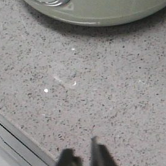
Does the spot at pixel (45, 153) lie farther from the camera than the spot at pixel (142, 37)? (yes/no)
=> no
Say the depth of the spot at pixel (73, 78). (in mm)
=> 335 mm
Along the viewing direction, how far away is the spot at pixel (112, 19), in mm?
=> 332 mm
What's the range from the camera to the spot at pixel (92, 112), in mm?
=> 312 mm
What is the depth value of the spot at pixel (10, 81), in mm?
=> 336 mm
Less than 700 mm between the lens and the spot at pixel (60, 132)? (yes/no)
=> yes
